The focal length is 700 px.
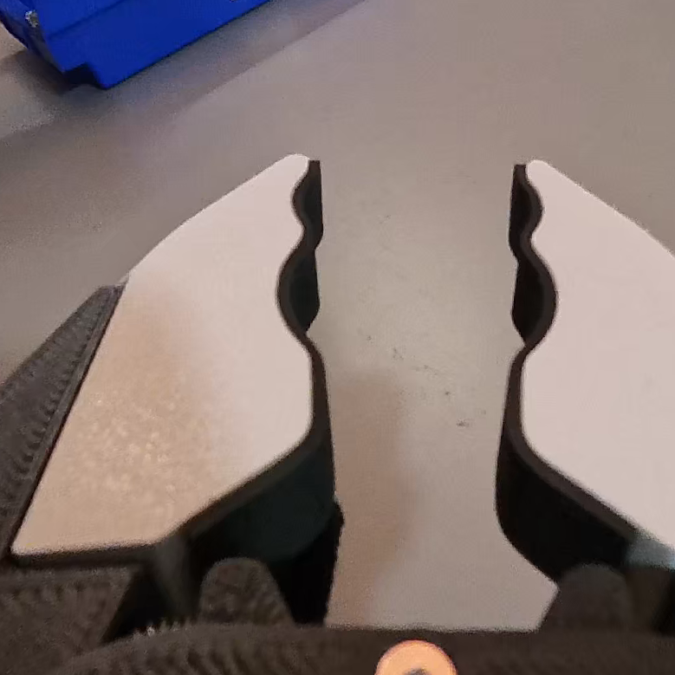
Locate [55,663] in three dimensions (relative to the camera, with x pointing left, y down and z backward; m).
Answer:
(0.021, 0.024, -0.064)

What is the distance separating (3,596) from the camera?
6.9 centimetres

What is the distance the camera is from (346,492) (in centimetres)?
22.8

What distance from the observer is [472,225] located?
28.4 centimetres

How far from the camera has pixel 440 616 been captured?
19.6 centimetres

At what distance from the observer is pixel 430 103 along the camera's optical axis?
353mm

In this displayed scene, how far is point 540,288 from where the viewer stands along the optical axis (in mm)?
95

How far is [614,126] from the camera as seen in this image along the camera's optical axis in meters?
0.293

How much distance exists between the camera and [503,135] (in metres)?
0.314

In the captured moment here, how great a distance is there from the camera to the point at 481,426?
0.225 meters
